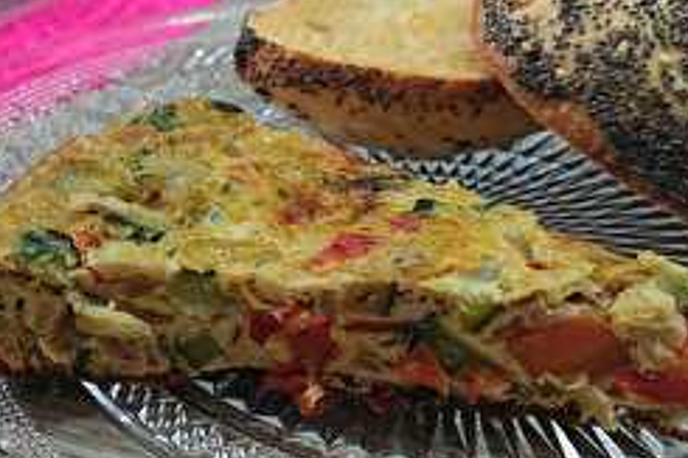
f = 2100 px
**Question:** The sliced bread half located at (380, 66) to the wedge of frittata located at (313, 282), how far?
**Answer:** 8 centimetres

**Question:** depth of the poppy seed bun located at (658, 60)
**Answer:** 37 centimetres

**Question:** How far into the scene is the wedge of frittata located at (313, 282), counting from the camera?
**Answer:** 34 centimetres

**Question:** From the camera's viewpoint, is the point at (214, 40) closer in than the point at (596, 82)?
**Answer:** No

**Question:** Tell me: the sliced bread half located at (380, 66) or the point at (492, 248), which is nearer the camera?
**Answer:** The point at (492, 248)

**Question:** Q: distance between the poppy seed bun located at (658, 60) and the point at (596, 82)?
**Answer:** 1 centimetre

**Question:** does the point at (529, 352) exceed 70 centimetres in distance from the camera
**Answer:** No

